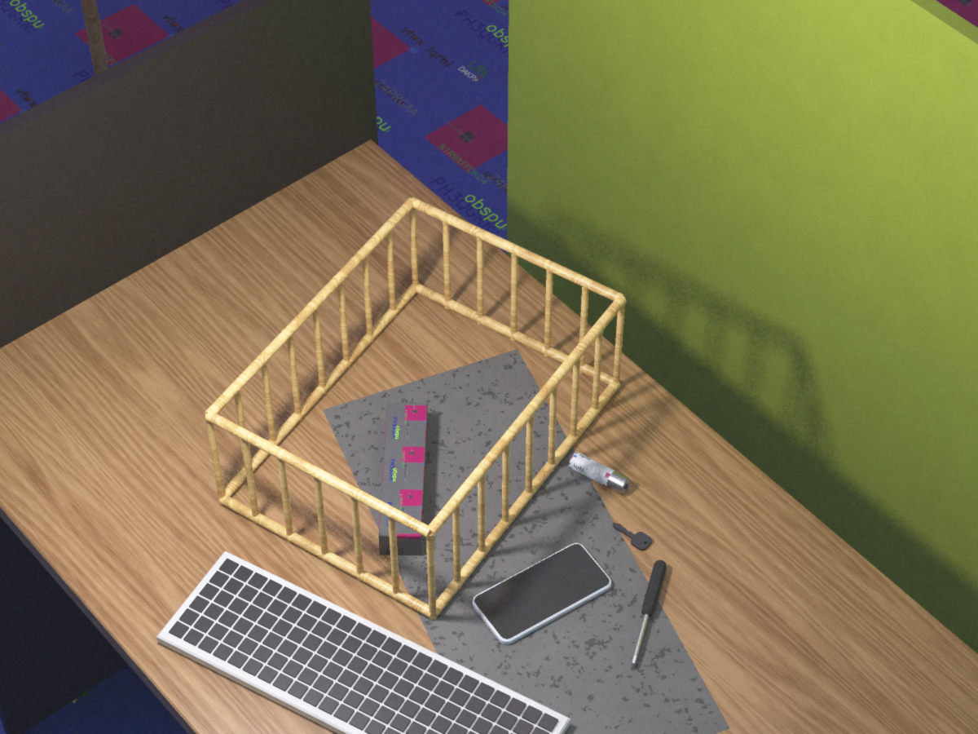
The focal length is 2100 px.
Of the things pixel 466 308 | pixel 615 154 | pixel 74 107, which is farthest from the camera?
pixel 615 154

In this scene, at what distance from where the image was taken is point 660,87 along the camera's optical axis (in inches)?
104.53

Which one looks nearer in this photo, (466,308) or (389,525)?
(389,525)

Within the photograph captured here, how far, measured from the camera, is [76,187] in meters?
2.462

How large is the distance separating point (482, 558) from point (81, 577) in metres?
0.442

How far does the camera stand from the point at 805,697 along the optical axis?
7.282ft

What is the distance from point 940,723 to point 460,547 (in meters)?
0.537

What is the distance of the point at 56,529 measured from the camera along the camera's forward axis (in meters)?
2.364

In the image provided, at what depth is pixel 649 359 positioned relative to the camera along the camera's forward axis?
9.921ft

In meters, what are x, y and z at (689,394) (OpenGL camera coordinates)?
(0.284, -0.039, -2.987)

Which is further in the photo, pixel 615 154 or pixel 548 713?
pixel 615 154

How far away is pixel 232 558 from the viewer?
2.320m

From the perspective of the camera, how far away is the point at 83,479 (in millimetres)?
2410

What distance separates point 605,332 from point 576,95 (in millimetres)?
413

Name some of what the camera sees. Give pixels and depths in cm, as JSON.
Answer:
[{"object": "phone", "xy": [541, 593], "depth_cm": 229.7}, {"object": "screwdriver", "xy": [650, 601], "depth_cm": 228.3}]

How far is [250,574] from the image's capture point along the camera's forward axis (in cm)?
230.3

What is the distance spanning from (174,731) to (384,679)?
37.26 inches

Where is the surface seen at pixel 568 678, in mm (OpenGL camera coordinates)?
(84, -330, -2235)
